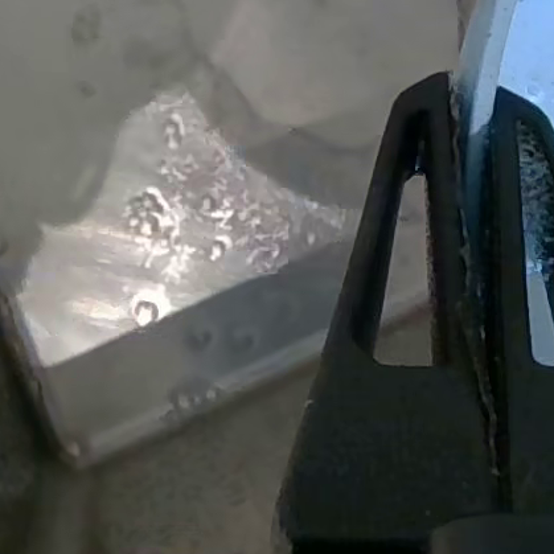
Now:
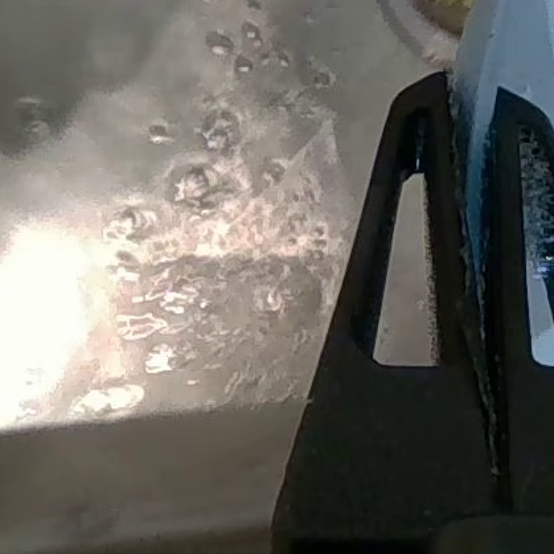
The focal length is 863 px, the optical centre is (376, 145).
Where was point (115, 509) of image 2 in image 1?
[191, 380]
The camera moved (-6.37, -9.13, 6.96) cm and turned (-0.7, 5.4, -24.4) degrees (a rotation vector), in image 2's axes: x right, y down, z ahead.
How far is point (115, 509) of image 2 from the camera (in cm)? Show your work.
Match in image 1: (191, 380)
Lens distortion: small
Corrected for the turn = (191, 380) rotated by (0.7, -5.4, 24.4) degrees = (25, 259)
Shift in y = 259 - 509 = -250 px
Pixels from centre = 259 - 145 = 114 px
Depth = (focal length * move down - pixels from centre * move ahead) / shift = (863 * (-9.13) - 114 * 6.96) / (-250) = (-7879.19 - 793.44) / (-250) = -8672.63 / (-250) = 34.7 cm
